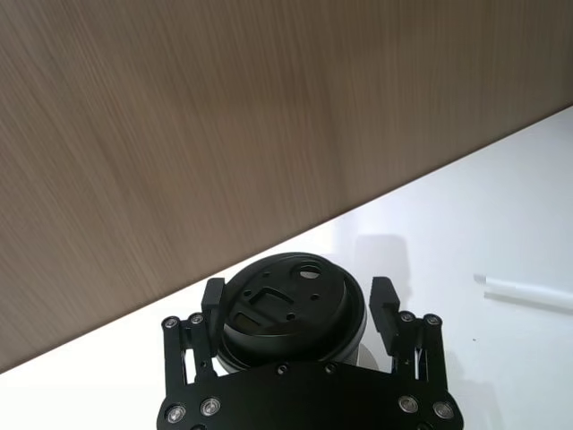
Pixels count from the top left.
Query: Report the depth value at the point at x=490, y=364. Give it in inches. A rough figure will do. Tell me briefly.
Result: Somewhere near 9 inches.
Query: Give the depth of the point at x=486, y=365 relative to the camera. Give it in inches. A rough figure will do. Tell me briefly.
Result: It's 9 inches away.
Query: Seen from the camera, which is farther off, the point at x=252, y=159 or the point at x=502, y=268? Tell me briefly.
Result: Looks like the point at x=252, y=159.
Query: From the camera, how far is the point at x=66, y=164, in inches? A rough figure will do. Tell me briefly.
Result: Around 12 inches.
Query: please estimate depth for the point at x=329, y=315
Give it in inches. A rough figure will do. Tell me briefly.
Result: That's 6 inches.
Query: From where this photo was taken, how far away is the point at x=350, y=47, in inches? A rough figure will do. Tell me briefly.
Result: The camera is 15 inches from the point at x=350, y=47.
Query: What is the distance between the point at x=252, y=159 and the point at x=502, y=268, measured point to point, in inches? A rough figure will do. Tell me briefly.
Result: About 10 inches, straight-line.
